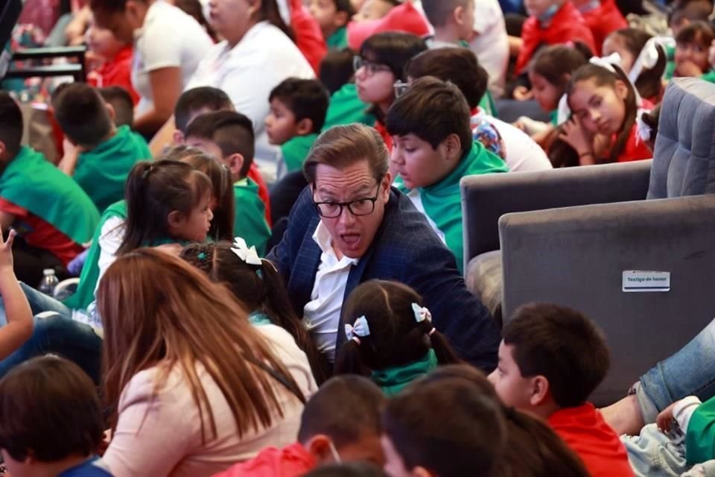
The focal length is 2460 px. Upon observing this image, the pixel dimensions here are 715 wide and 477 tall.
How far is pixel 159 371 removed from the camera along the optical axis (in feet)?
13.4

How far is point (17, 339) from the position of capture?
566 centimetres

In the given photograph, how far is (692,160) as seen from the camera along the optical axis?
242 inches

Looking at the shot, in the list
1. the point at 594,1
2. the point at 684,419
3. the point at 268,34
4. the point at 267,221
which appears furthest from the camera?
the point at 594,1

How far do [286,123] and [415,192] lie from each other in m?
2.51

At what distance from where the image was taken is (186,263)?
14.6 feet

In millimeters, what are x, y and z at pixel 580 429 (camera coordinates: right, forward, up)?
(383, 4230, -328)

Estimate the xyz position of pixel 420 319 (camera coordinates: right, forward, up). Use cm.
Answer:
(12, 486, -16)

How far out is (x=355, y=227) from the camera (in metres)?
5.53

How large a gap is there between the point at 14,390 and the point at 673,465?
1.70 metres

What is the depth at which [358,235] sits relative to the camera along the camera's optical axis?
18.2 feet

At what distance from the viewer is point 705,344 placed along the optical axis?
17.6 feet

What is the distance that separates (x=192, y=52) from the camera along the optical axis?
1092cm

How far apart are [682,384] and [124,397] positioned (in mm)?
1721

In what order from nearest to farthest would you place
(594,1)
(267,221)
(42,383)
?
(42,383) < (267,221) < (594,1)

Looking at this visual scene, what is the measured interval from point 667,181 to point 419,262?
1.25 m

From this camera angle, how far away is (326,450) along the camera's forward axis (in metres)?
3.63

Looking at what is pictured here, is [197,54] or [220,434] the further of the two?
[197,54]

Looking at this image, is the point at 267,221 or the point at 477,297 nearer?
the point at 477,297

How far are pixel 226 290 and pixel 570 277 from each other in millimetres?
1558

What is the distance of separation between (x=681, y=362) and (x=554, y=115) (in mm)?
4683

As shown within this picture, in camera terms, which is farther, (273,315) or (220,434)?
(273,315)

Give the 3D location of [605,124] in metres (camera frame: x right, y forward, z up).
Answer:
(0.84, 8.28, 0.38)
